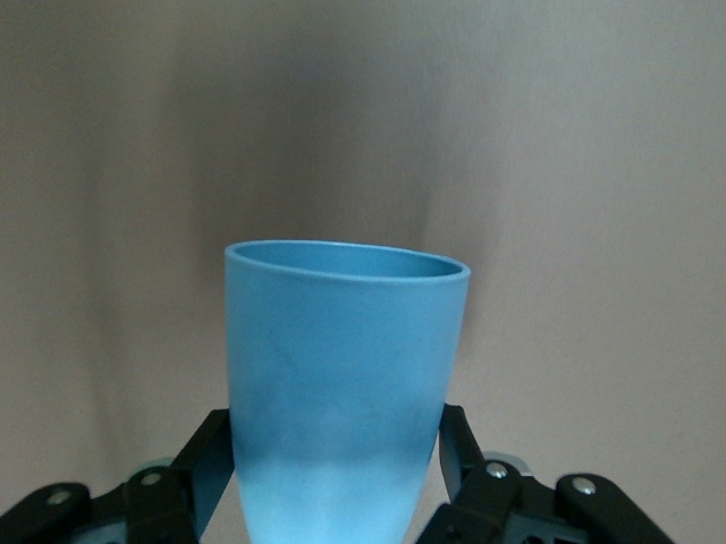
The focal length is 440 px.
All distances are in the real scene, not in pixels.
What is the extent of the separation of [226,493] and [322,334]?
0.478 ft

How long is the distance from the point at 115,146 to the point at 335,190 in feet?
0.366

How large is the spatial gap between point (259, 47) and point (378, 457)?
0.646ft

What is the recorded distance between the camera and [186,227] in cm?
21.3

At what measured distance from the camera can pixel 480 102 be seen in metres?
0.213

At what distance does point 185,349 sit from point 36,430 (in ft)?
0.279

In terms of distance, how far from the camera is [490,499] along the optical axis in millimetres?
102

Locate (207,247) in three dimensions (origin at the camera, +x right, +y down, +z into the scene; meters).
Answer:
(-0.077, -0.013, 0.213)

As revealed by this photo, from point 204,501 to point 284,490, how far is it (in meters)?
0.026

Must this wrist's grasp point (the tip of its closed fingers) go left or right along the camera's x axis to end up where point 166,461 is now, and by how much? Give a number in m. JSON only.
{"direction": "left", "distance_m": 0.047}

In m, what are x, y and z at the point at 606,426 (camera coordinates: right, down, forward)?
(0.114, 0.072, 0.206)

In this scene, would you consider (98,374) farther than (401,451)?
Yes

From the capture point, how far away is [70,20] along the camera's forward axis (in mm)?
218

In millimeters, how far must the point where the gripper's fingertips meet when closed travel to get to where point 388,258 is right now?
69

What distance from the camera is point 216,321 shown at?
212mm

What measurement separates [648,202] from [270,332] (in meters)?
0.193

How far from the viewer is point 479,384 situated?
0.681 feet

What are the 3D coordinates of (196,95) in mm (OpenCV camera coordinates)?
(-84, -88, 216)

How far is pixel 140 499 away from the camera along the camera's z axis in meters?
0.104

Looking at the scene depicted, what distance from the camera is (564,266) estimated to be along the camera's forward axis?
20.9 cm

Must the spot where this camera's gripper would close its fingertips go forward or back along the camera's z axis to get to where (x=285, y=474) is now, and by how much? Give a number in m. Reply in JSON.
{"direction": "back", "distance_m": 0.041}

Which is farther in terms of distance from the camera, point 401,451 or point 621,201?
point 621,201

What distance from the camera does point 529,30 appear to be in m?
0.214

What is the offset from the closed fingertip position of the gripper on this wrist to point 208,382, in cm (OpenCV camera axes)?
(-6.5, -0.7, 4.7)

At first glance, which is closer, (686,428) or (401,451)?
(401,451)
